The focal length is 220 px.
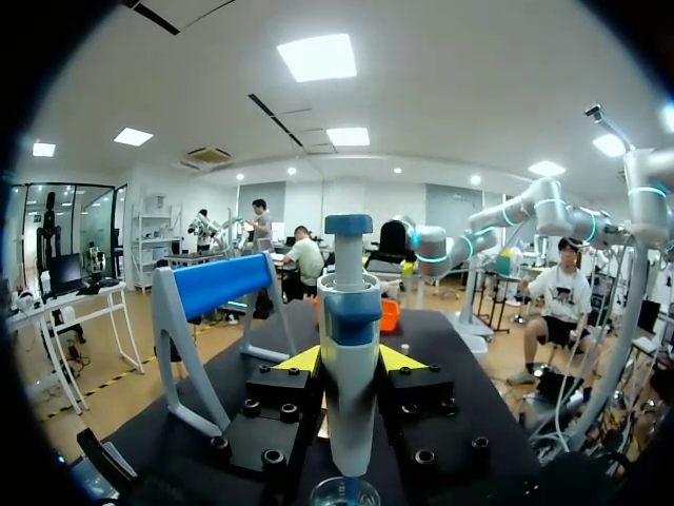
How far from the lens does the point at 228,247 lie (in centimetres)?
278.8

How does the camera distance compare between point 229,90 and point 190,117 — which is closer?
point 229,90

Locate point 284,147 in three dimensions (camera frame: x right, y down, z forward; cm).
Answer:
(-112.8, -209.4, 351.4)

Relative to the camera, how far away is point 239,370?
0.440 meters

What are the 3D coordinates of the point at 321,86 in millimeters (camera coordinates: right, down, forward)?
(-271, -1838, 1780)

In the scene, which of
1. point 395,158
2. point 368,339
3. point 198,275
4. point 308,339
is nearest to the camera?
point 368,339

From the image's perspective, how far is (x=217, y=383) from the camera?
0.374 meters

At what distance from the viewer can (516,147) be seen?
238.0 cm

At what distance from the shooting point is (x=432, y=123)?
7.955 ft

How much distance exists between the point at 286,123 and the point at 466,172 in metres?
3.553

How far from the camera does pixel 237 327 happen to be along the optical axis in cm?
231.4

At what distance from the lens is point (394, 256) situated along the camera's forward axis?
552 mm

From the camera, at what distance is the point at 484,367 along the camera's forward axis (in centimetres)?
160.3

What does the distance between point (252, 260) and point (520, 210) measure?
0.898 metres

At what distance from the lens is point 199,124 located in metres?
2.138

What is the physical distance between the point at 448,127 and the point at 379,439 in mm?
3321

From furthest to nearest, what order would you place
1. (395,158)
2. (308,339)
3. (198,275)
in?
(395,158) > (308,339) > (198,275)

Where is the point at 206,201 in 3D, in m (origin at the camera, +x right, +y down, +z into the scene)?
(-3.692, -1.625, 4.870)

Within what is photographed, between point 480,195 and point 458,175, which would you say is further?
point 480,195

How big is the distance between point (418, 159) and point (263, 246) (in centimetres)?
309.0

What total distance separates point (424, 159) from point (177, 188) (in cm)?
532.6

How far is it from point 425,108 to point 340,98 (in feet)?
3.291

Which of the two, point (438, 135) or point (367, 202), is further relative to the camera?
point (367, 202)
